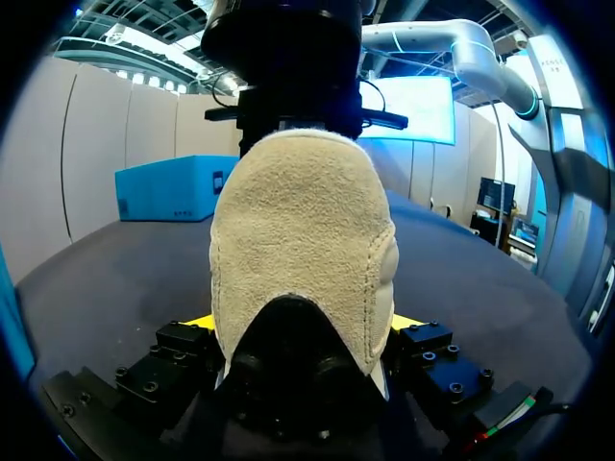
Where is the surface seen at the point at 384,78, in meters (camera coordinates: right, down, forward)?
(0.764, -1.523, 1.420)

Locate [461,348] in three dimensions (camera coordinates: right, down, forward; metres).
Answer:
(0.121, 0.088, 0.104)

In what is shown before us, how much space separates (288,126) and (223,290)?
4.06 inches

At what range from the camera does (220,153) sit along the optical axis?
7.876ft

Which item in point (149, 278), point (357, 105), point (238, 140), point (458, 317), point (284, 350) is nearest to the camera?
point (284, 350)

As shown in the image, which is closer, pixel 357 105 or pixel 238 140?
pixel 357 105

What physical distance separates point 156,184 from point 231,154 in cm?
249.5

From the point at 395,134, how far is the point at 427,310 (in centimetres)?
189.5

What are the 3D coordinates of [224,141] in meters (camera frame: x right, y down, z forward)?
(-1.105, -1.271, 2.391)

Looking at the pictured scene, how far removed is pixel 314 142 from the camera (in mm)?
57

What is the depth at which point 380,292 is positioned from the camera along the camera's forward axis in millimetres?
61

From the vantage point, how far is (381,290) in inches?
2.41

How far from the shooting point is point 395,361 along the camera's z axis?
6.9 centimetres

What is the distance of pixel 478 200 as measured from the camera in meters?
1.871

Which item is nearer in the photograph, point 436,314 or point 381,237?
point 381,237

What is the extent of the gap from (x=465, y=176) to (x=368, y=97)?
1.472 meters

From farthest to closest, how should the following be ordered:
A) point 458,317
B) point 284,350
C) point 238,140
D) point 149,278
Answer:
1. point 238,140
2. point 149,278
3. point 458,317
4. point 284,350

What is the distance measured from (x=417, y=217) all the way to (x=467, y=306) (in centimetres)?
38.1

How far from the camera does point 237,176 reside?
0.061 meters

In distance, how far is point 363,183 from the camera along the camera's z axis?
59 millimetres

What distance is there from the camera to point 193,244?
0.279 meters

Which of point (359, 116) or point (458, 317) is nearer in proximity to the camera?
point (359, 116)
